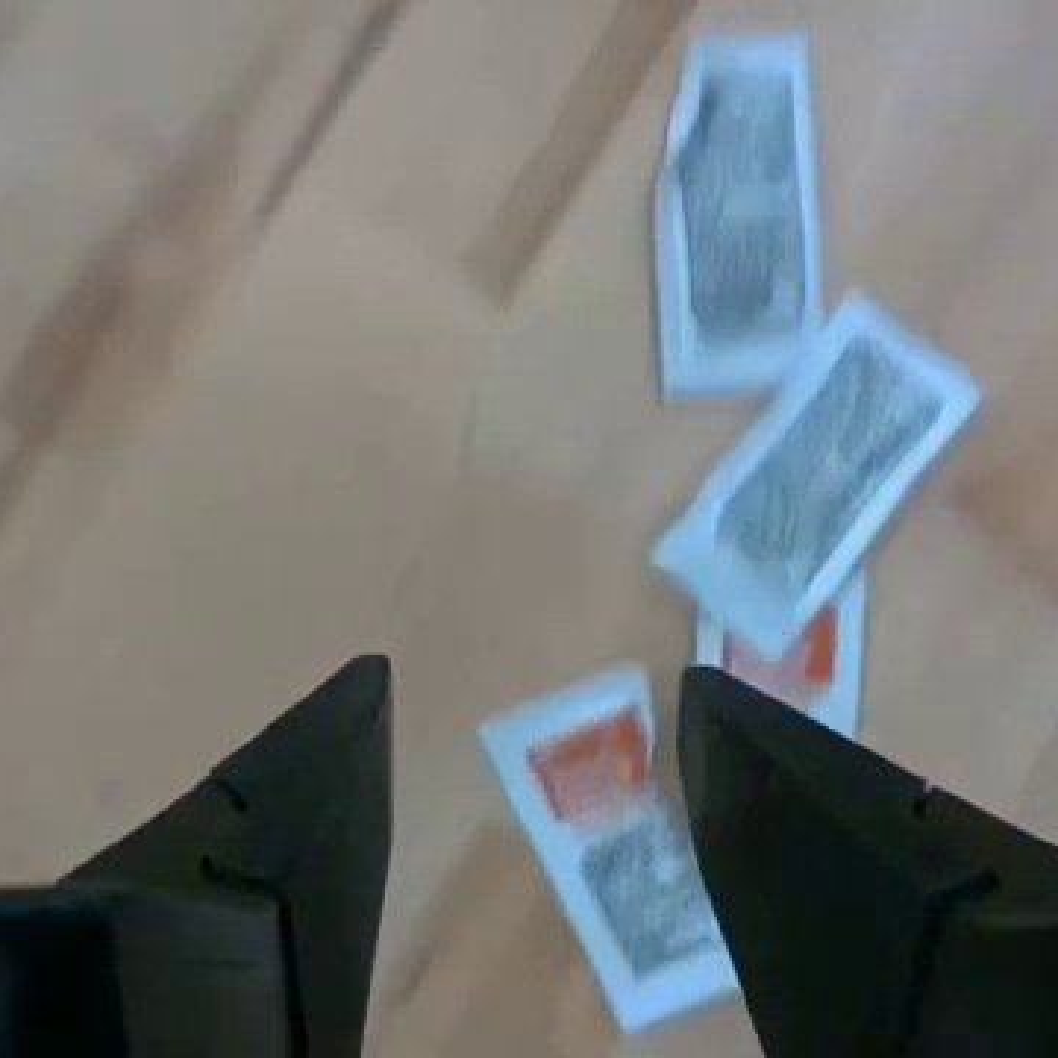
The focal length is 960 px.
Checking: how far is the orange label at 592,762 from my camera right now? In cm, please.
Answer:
17.2 cm
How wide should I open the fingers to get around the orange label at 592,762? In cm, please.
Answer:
2.0 cm
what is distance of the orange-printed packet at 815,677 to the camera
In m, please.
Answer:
0.175 m
